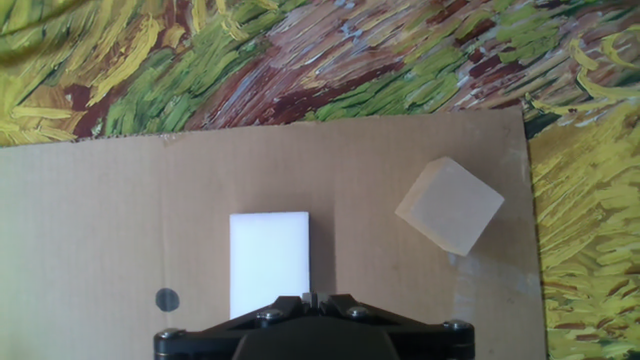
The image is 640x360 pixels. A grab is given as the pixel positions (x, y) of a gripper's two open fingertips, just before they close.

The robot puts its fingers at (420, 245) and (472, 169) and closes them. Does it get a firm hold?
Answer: Yes

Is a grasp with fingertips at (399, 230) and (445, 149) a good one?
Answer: Yes

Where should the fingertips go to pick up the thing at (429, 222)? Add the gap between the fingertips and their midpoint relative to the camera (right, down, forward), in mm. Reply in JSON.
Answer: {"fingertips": [[421, 244], [468, 168]], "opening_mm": 79, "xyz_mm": [108, 27, 399]}

